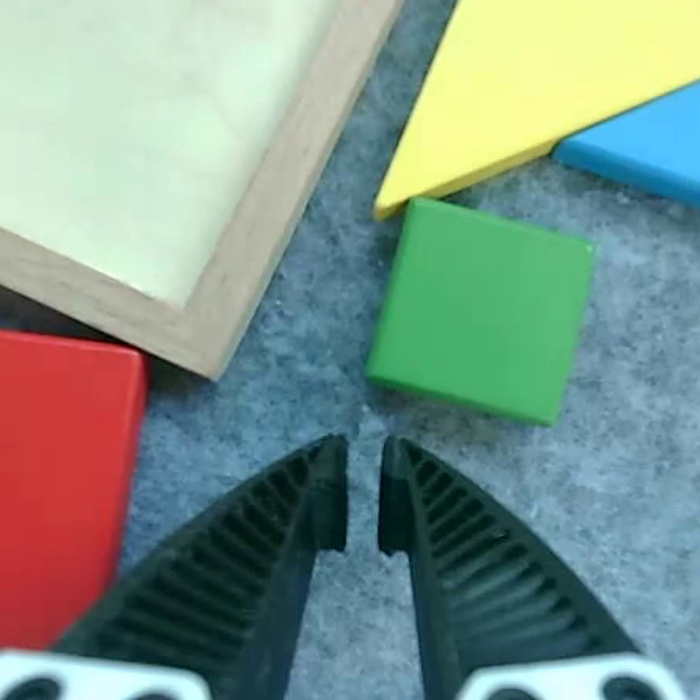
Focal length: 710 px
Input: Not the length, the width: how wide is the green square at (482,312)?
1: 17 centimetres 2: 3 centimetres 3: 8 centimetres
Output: 2
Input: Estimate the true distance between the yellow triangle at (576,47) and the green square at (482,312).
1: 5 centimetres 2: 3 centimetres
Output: 1
